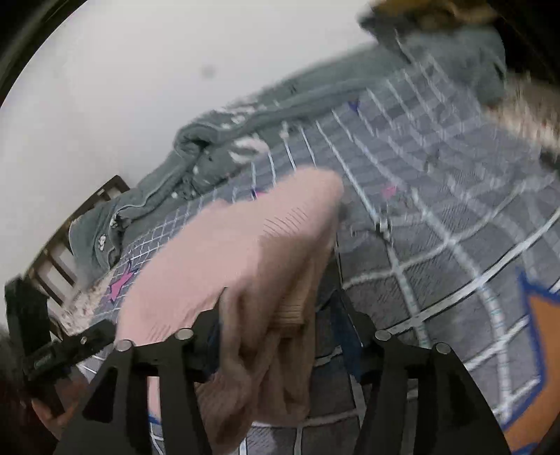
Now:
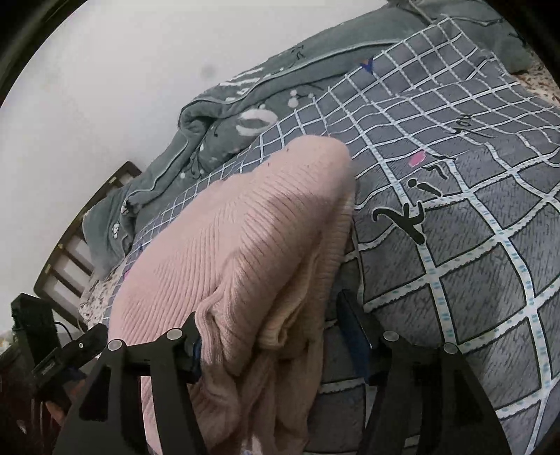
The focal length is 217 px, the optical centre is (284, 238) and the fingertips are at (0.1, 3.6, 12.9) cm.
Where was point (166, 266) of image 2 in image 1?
[173, 276]
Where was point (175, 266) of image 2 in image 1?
[183, 276]
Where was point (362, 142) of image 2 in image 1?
[345, 176]
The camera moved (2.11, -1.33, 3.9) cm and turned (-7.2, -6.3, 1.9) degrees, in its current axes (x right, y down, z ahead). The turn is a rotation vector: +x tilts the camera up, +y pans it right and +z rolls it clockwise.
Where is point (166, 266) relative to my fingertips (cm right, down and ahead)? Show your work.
Match in image 1: (173, 276)
Lens distortion: too large to triangulate
Estimated depth ≈ 13.4 cm
Right of the camera ≈ -8.3 cm
Down from the camera ≈ 1.9 cm
Offset = (right, down, depth) − fingertips = (-8.3, 1.9, 13.4) − (0.1, 3.6, 12.9) = (-8.4, -1.7, 0.5) cm
Is that point where the fingertips would close? no
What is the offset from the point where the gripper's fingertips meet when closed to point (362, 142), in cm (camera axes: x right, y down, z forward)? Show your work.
Match in image 1: (345, 176)
Lens distortion: too large to triangulate
Estimated depth ≈ 20.2 cm
Right of the camera ≈ 8.2 cm
Down from the camera ≈ -10.2 cm
Offset = (right, down, depth) − fingertips = (8.2, -10.2, 20.2) − (0.1, 3.6, 12.9) = (8.1, -13.8, 7.3) cm
Is that point where the fingertips would close? no
